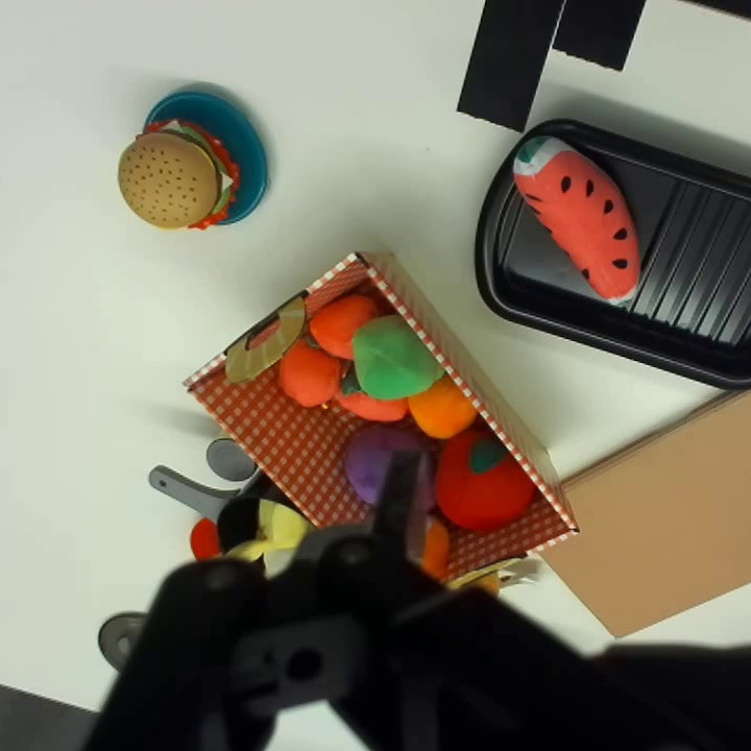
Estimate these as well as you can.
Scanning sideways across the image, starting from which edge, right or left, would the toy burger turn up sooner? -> left
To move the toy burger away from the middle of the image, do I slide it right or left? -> left
